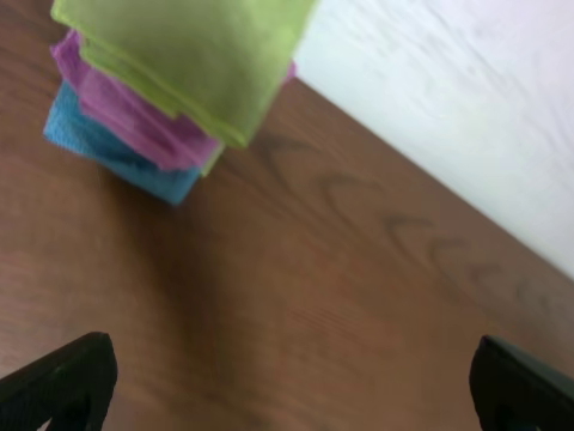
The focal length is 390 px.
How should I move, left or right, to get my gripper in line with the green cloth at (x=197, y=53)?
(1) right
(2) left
2
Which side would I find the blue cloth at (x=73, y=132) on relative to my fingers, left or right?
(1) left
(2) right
1
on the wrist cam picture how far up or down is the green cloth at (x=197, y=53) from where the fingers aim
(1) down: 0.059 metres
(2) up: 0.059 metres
2
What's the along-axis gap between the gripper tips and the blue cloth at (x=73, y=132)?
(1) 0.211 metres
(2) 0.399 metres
1
